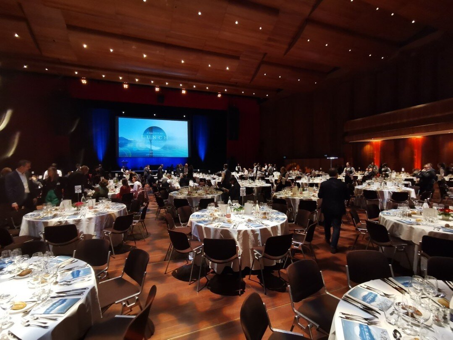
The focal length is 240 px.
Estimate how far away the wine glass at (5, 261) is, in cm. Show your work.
Edges: (3, 250), (3, 270)
True size ≈ 21.0 cm
Size in pixels = 270 - 250 = 20 px
Depth = focal length * true size / size in pixels = 240 * 21.0 / 20 = 252.0 cm
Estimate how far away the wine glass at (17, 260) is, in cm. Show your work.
Edges: (16, 248), (17, 272)
True size ≈ 24.8 cm
Size in pixels = sqrt((17 - 16)^2 + (272 - 248)^2) = 24 px
Depth = focal length * true size / size in pixels = 240 * 24.8 / 24 = 248.0 cm
